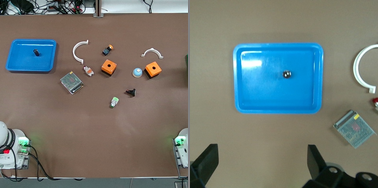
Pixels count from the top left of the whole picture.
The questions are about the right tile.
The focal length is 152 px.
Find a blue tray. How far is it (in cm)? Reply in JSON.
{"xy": [239, 78], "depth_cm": 59.4}
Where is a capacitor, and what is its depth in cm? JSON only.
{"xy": [286, 73], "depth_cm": 54.7}
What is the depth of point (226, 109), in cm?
62.8
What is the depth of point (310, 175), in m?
0.67
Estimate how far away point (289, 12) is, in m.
0.56
